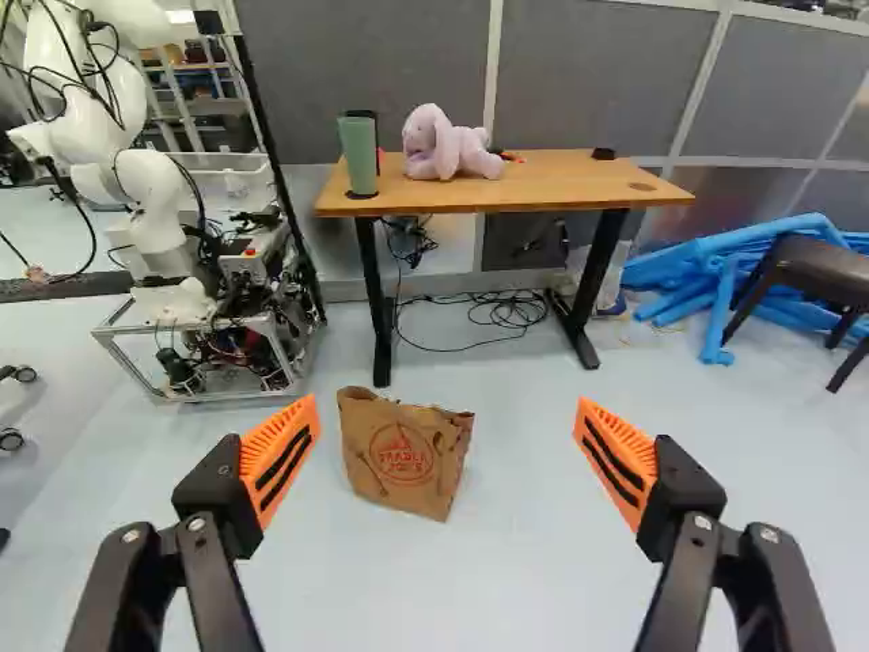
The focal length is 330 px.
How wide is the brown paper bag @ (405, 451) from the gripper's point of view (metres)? roughly 0.330 metres
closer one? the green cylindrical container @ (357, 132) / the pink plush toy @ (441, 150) The closer one is the green cylindrical container.
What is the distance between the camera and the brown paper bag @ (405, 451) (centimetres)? I'd say 87.9 centimetres.
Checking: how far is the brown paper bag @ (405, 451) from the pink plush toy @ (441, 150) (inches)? Close to 33.9 inches.
